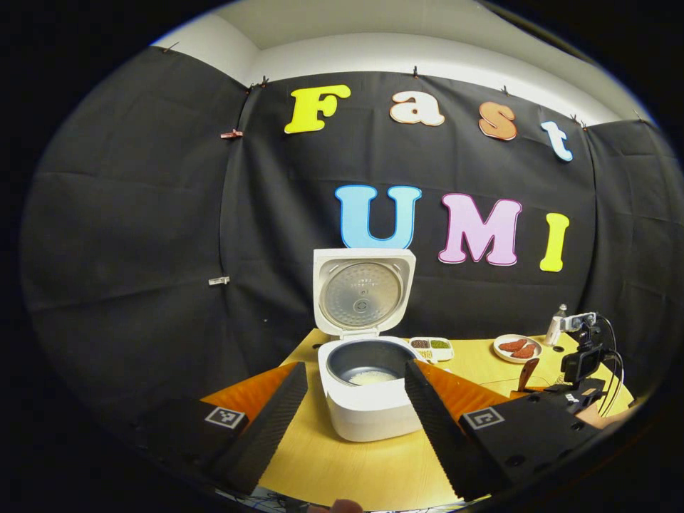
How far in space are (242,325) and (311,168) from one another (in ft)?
2.752

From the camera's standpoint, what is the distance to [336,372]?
468 mm

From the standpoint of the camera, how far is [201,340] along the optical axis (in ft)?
2.413

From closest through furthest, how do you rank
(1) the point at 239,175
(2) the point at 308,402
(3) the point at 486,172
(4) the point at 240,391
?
(4) the point at 240,391 < (2) the point at 308,402 < (3) the point at 486,172 < (1) the point at 239,175

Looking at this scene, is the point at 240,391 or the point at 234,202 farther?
the point at 234,202

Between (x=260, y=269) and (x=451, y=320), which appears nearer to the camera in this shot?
(x=451, y=320)

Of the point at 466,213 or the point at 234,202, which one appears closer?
the point at 466,213

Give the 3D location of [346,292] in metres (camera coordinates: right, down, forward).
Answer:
(0.010, 0.096, 0.526)

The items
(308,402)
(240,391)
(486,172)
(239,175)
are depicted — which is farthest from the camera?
(239,175)

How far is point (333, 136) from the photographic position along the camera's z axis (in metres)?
0.847

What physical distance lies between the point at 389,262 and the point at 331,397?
1.120 feet

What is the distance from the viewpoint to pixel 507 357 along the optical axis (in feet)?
1.805

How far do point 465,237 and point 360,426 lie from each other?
0.788 metres

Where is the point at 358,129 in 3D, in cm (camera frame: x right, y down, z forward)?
(6.4, -61.3, 82.6)

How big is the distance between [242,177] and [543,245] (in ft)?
4.528

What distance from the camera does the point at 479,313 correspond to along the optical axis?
78.4 centimetres

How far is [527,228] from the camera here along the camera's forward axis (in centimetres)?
71.1

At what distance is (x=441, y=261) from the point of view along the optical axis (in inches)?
31.90

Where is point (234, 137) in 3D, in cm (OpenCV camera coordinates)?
(-53.0, -65.1, 87.4)

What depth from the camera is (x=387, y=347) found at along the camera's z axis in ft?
1.724

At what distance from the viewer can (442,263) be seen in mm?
812

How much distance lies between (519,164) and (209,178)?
1323 millimetres

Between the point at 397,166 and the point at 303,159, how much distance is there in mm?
389
